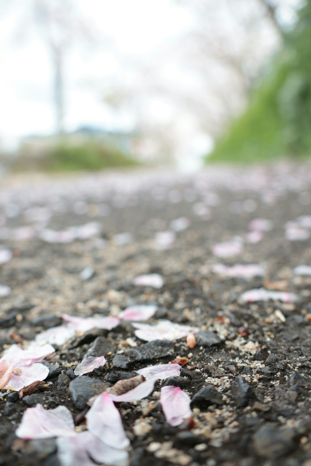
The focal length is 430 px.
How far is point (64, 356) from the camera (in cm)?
10.1
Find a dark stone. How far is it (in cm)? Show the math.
Position in the image: (152, 351)
Endpoints: (128, 355), (173, 346)
Apparent size = sqrt((173 - 128)^2 + (355 - 346)^2) = 46 px
Physical size ≈ 1.1 cm
Depth = focal length * physical size / apparent size = 430 * 1.1 / 46 = 10.3 cm
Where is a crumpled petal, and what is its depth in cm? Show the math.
Position in the image: (162, 331)
Endpoints: (134, 332), (198, 330)
Apparent size = sqrt((198 - 134)^2 + (332 - 330)^2) = 64 px
Physical size ≈ 1.6 cm
Depth = focal length * physical size / apparent size = 430 * 1.6 / 64 = 10.8 cm
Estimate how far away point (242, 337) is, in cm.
10.6
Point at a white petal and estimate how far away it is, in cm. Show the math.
Position in the image: (45, 423)
Endpoints: (17, 428), (72, 420)
Apparent size = sqrt((72 - 17)^2 + (428 - 420)^2) = 56 px
Physical size ≈ 1.0 cm
Depth = focal length * physical size / apparent size = 430 * 1.0 / 56 = 7.7 cm
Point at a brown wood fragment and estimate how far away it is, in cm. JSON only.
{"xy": [125, 385], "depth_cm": 8.5}
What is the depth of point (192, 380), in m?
0.090
